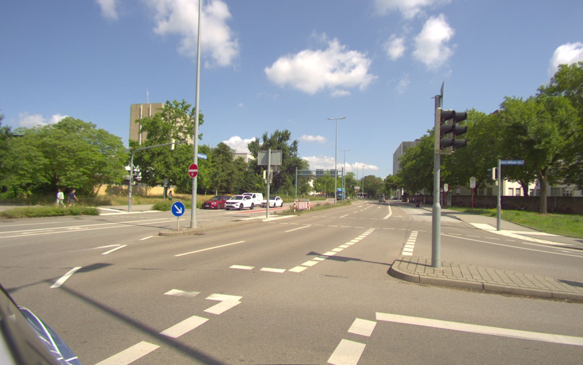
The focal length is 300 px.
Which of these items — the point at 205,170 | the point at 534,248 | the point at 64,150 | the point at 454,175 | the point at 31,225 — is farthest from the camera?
the point at 454,175

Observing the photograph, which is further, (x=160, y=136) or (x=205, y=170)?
(x=205, y=170)

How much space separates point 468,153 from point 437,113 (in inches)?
2005

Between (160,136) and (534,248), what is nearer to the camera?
(534,248)

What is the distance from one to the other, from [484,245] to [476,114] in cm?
5944

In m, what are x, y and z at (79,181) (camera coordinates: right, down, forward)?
(-17.65, -0.03, 25.79)

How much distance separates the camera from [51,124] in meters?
27.6

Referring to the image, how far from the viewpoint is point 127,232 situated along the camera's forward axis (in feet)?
38.6

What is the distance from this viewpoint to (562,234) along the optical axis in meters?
14.0

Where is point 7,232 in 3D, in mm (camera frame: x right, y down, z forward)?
(-10734, 1913, 11647)

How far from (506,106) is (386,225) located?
40674mm

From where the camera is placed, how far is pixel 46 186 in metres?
33.6

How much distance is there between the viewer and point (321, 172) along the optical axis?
69702 mm

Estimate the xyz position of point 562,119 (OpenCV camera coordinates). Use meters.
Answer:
(23.69, -5.17, 26.07)

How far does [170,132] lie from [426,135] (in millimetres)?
58887

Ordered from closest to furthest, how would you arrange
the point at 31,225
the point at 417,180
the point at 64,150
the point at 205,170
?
the point at 31,225, the point at 64,150, the point at 205,170, the point at 417,180

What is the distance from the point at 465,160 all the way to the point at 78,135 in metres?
52.4

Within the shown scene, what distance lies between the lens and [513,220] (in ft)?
63.4

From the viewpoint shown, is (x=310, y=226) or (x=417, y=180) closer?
(x=310, y=226)

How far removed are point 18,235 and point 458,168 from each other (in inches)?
2226

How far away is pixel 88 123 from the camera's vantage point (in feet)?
96.2

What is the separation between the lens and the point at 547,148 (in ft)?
80.2

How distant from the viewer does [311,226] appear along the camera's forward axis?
14937 millimetres
